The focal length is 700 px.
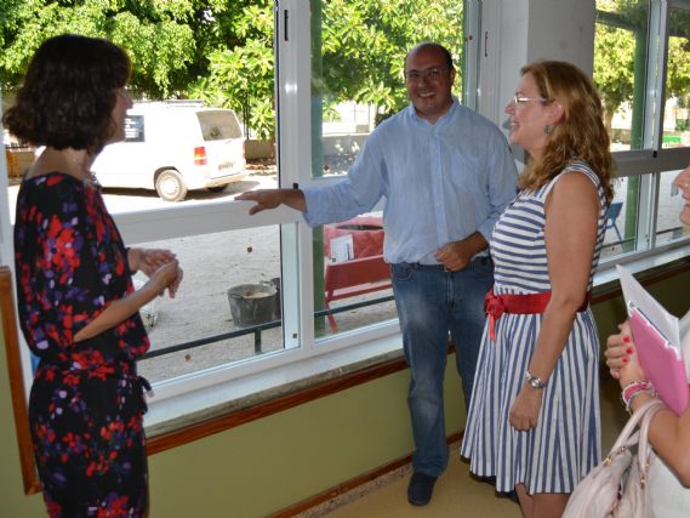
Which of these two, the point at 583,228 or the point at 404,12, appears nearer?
the point at 583,228

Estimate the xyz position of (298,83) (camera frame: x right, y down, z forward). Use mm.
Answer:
(-151, -575, 2308)

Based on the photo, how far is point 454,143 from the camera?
234cm

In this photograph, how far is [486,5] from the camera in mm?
2922

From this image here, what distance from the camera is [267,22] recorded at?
2.25 m

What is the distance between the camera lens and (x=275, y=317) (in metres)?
2.49

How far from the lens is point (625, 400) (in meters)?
1.12

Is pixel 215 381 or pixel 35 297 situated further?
pixel 215 381

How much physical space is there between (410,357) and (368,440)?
15.2 inches

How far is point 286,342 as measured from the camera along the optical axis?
2.51 metres

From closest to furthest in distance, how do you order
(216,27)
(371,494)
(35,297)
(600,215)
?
(35,297), (600,215), (216,27), (371,494)

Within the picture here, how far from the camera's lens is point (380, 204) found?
269 cm

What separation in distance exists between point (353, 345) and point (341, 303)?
16cm

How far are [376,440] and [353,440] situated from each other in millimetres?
122

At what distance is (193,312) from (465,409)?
4.24 feet

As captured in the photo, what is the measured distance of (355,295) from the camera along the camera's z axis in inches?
108

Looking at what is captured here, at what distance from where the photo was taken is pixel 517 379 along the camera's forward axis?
1.70 metres

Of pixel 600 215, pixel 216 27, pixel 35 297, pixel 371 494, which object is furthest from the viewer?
pixel 371 494

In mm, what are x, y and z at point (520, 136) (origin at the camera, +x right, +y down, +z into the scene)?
(418, -291, 1665)

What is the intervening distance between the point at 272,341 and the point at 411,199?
70 cm

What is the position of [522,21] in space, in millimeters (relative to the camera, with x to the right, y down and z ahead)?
(727, -976, 2879)

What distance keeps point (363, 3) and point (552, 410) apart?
1.59 metres
